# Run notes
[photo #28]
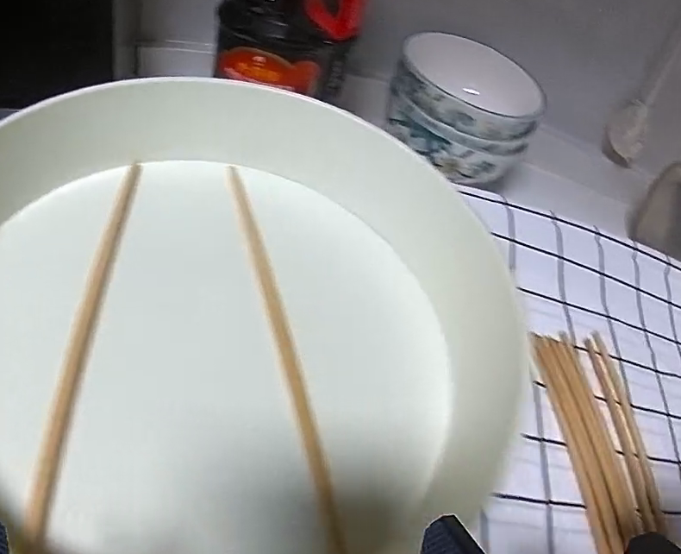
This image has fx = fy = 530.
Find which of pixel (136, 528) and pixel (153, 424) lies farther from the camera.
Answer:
Pixel (153, 424)
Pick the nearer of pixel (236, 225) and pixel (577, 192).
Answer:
Pixel (236, 225)
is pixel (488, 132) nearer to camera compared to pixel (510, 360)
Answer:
No
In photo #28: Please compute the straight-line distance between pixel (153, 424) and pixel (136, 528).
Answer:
1.8 in
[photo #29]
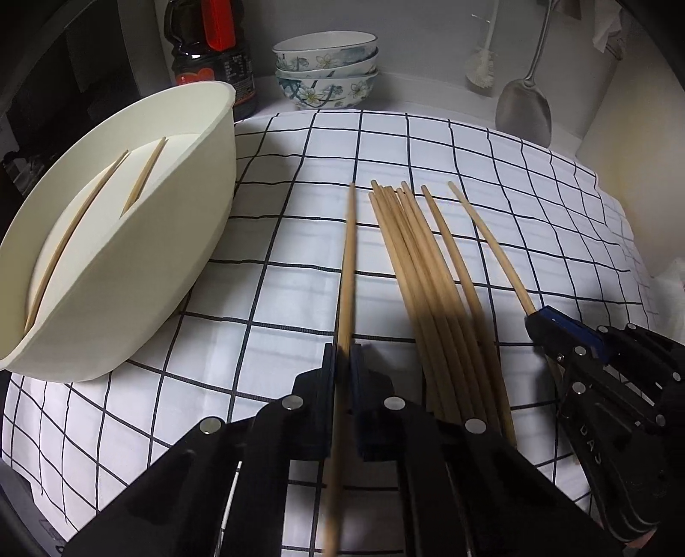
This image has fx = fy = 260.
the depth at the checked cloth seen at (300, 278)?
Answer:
5.9 in
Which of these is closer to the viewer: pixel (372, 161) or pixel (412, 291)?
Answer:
Pixel (412, 291)
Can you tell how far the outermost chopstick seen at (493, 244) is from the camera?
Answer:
6.7 in
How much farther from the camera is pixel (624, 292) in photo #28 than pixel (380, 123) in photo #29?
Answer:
7.5 in
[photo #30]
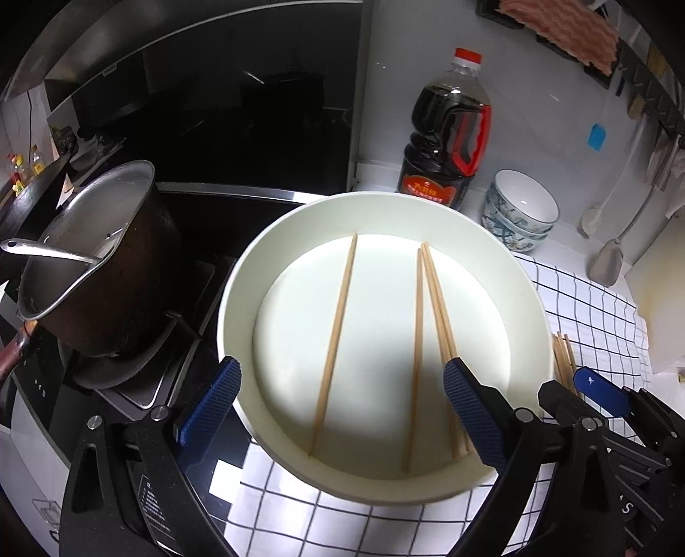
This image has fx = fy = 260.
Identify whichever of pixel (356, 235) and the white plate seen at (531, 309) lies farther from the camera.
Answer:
Pixel (356, 235)
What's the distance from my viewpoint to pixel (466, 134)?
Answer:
9.5 in
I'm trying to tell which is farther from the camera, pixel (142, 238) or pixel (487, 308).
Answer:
Pixel (487, 308)
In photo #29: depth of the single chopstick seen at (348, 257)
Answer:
6.2 in
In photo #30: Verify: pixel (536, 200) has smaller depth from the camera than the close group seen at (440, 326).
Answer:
No
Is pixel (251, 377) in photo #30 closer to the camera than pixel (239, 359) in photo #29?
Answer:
No
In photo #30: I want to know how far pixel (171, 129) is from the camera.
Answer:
12.3 in
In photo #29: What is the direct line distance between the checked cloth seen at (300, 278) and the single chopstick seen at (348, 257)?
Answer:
1.2 in
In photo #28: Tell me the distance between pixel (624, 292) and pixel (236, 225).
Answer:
12.9 in
